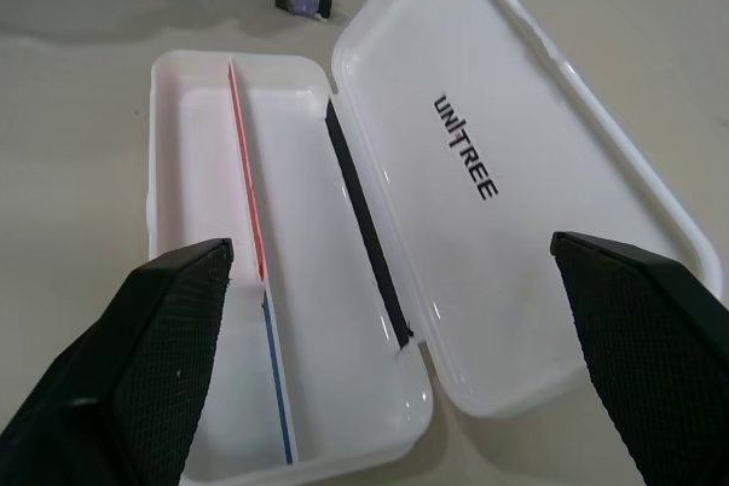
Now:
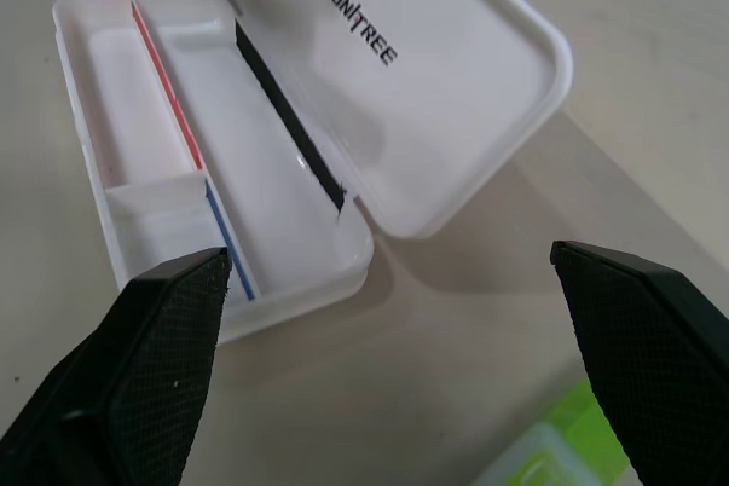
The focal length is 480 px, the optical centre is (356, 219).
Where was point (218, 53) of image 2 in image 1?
[305, 126]
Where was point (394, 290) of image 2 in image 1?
[447, 459]
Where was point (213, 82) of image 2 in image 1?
[294, 160]
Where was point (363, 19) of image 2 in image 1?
[465, 139]
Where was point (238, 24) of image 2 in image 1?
[331, 102]
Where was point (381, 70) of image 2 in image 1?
[476, 203]
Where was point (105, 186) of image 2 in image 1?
hidden
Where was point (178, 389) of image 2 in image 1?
on the gripper
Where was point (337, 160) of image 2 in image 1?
[410, 290]
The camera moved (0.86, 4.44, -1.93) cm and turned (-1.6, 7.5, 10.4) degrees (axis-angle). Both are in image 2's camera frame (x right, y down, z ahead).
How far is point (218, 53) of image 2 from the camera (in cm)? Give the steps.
In image 1: (305, 126)
Lens distortion: small
Corrected for the turn = (305, 126) rotated by (1.6, -7.5, -10.4) degrees = (222, 126)
Disparity in y = 126 − 53 = 73 px
Pixels from centre = 126 − 219 = -93 px
Depth = (focal length × move down − pixels from centre × move ahead) ÷ disparity = (480 × 4.44 − (-93) × (-1.93)) ÷ 73 = (2131.2 − 179.49) ÷ 73 = 1951.71 ÷ 73 = 26.7 cm
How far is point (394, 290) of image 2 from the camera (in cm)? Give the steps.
In image 1: (447, 459)
Lens distortion: small
Corrected for the turn = (447, 459) rotated by (1.6, -7.5, -10.4) degrees = (422, 424)
Disparity in y = 424 − 290 = 134 px
Pixels from centre = 424 − 219 = 205 px
Depth = (focal length × move down − pixels from centre × move ahead) ÷ disparity = (480 × 4.44 − 205 × (-1.93)) ÷ 134 = (2131.2 − (-395.65)) ÷ 134 = 2526.85 ÷ 134 = 18.9 cm
